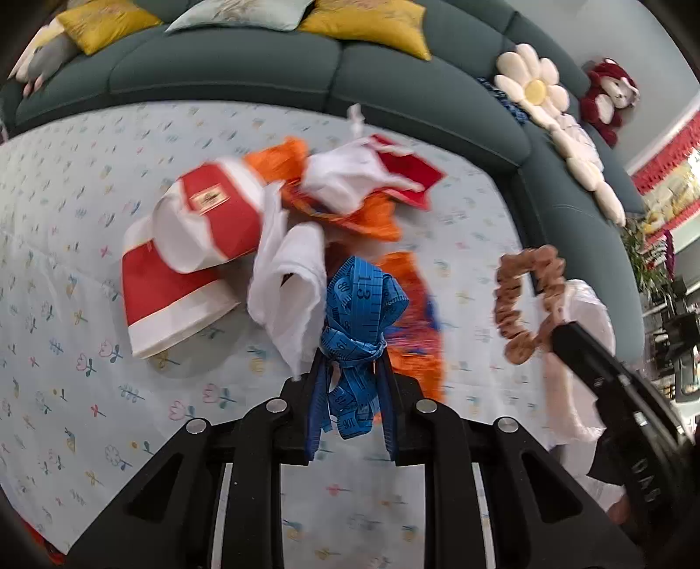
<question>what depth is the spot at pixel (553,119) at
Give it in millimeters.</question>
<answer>approximately 878 mm</answer>
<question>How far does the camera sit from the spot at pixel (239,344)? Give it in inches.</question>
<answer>approximately 7.1 in</answer>
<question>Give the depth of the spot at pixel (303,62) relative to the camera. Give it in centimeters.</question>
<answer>approximately 50.6 cm</answer>
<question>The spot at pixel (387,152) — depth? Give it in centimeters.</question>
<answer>approximately 24.2 cm</answer>
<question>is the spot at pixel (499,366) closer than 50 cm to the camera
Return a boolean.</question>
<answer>true</answer>
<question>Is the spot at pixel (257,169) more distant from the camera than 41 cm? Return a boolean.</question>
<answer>false</answer>
